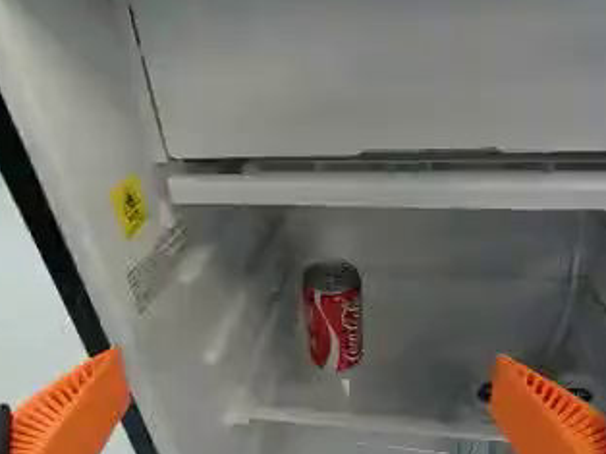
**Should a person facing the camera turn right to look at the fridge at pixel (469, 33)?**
no

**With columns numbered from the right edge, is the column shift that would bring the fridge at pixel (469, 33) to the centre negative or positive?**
positive

